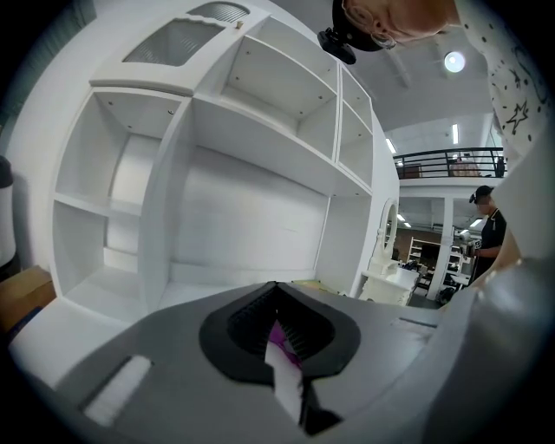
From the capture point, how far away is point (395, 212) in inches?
54.64

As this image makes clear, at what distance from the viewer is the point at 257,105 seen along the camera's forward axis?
45.5 centimetres

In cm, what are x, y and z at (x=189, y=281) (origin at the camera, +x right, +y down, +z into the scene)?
(-31.5, 22.4, 39.1)

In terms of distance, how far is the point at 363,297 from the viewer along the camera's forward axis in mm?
1002

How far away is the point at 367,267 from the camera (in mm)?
1115

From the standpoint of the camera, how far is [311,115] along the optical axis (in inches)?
18.85

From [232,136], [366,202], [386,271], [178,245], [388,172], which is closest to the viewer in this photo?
[232,136]

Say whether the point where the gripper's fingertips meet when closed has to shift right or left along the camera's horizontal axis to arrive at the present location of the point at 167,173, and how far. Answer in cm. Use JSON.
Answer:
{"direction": "left", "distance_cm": 23.0}

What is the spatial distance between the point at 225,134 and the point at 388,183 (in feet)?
5.735

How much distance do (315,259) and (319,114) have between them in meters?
0.713

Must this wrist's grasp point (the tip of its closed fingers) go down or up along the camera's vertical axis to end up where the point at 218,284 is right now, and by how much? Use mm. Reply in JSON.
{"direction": "down", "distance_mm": 198}

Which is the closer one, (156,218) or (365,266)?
(156,218)

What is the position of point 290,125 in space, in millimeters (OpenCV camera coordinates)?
(65, -449, 543)

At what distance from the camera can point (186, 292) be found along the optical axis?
0.336 meters

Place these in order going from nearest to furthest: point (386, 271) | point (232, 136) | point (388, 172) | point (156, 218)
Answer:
1. point (156, 218)
2. point (232, 136)
3. point (386, 271)
4. point (388, 172)

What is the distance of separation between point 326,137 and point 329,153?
0.244ft

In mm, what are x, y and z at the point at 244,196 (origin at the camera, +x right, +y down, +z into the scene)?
(-128, -88, 491)

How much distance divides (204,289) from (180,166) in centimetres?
39.6

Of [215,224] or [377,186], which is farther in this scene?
[377,186]

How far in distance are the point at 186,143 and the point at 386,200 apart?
1764 mm

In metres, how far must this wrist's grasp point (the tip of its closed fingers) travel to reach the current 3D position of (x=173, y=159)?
0.307

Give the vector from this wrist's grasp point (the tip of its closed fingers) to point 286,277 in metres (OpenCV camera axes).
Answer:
(0.037, 0.231, 0.487)

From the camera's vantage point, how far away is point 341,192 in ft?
1.911

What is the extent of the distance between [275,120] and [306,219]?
493 millimetres

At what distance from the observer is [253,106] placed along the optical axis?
17.71 inches

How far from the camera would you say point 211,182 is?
0.428 m

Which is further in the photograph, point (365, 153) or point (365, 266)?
point (365, 266)
